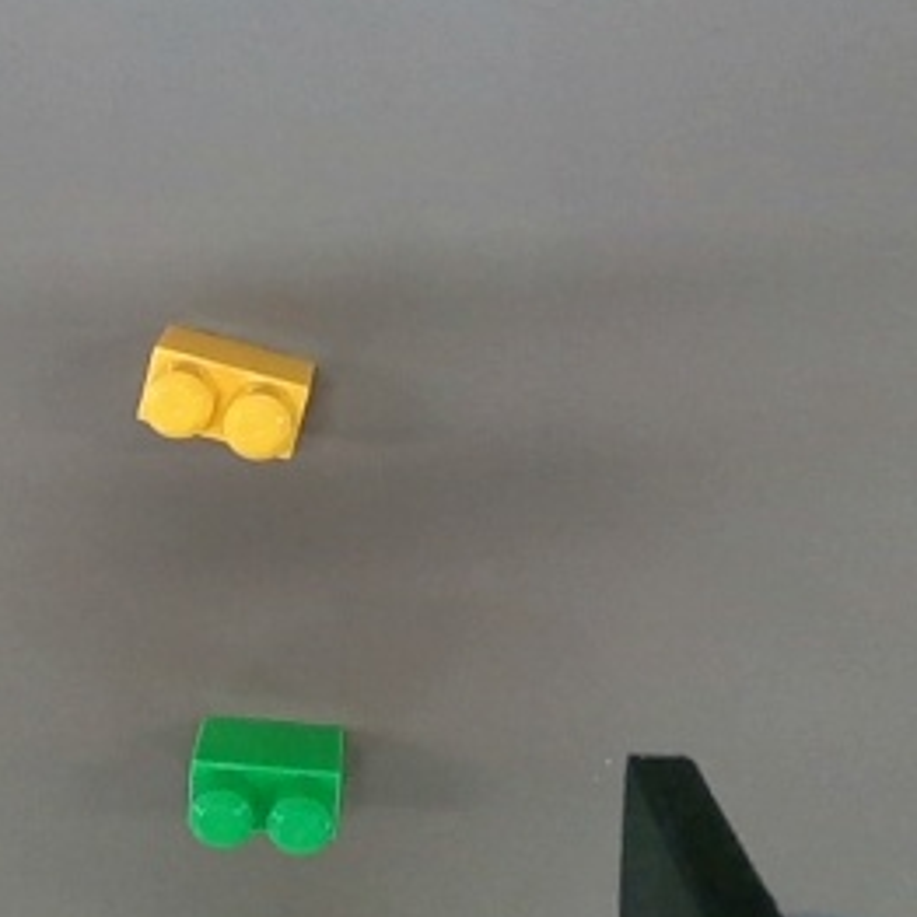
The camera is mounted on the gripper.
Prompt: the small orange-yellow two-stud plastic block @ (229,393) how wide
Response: 42 mm

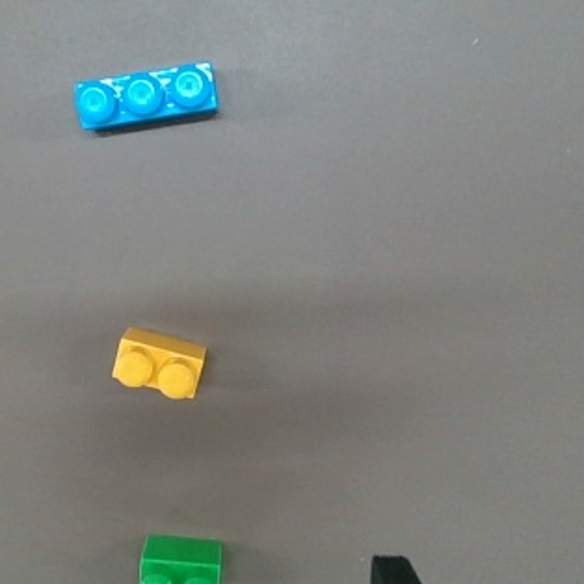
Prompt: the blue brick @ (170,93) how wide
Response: 32 mm

